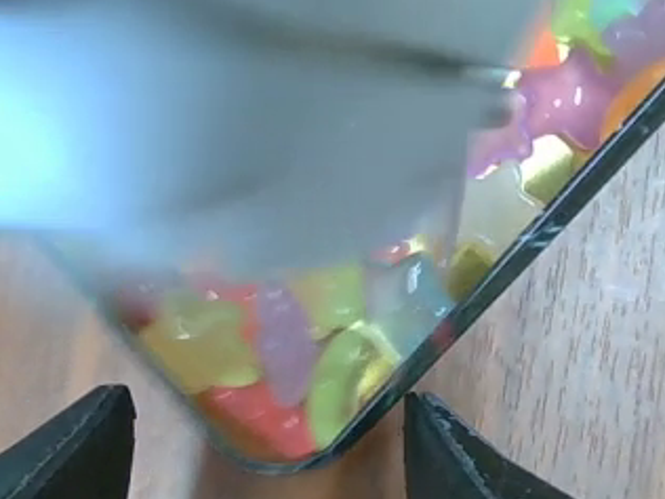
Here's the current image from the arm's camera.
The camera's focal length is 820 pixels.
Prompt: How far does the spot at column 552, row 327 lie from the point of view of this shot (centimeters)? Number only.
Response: 18.0

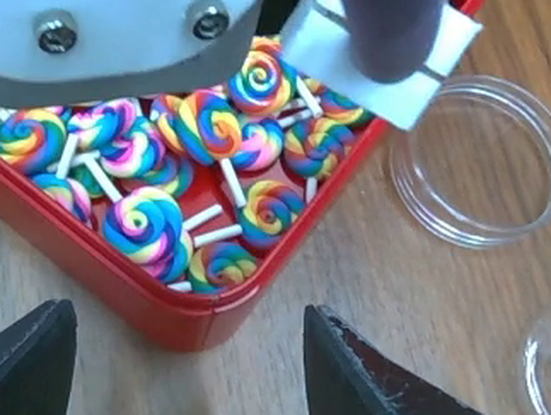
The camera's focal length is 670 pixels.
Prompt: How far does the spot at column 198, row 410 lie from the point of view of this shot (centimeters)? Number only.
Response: 21.1

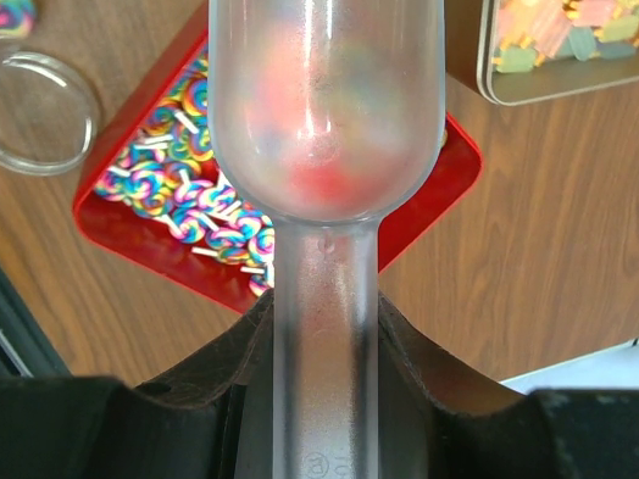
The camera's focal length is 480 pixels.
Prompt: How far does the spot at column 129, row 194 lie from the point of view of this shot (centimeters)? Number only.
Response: 29.5

